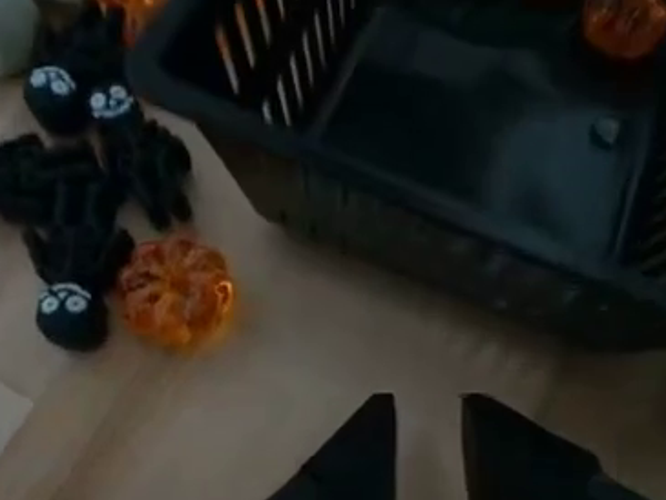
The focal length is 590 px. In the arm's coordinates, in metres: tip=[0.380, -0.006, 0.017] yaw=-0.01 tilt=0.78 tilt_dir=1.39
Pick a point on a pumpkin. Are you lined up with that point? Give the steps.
Pumpkin: pixel (174, 291)
Going straight down, the gripper lands at: (420, 447)
Gap right in the image ≈ -0.053 m
Gap up in the image ≈ 0.028 m
Image right, in the arm's axes = (cos(yaw), sin(yaw)) = (cos(-0.01), sin(-0.01)) = (1.000, -0.010)
Image up, in the arm's axes = (-sin(yaw), cos(yaw)) = (0.010, 1.000)
Move = gap right * image right + gap up * image up = -0.053 * (1.000, -0.010) + 0.028 * (0.010, 1.000) = (-0.053, 0.029) m
New position = tip + move = (0.380, -0.006) + (-0.053, 0.029) = (0.327, 0.023) m
Distance to move = sqrt((-0.053)^2 + 0.029^2) = 0.060 m
Lined up (within 0.02 m)? 0.060 >= 0.02, so no
